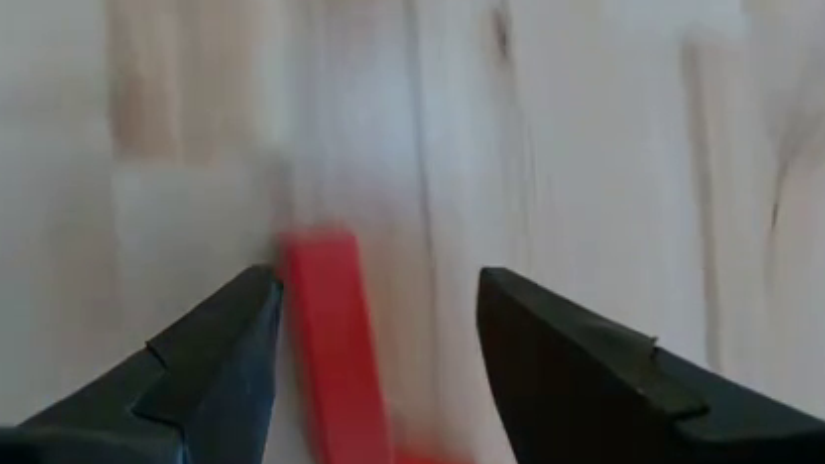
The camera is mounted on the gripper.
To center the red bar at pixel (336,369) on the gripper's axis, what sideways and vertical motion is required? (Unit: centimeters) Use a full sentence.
In the gripper's own frame, pointing the fingers straight at the red bar at pixel (336,369) calls for a shift of 0.8 cm to the left and 2.8 cm down.
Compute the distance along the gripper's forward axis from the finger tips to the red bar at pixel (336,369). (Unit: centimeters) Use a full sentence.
Ignoring sideways offset, the red bar at pixel (336,369) is ahead of the fingertips along the approach axis by 1.8 cm.
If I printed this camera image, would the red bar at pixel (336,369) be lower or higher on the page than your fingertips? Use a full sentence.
In the camera image, the red bar at pixel (336,369) appears lower than the fingertips.
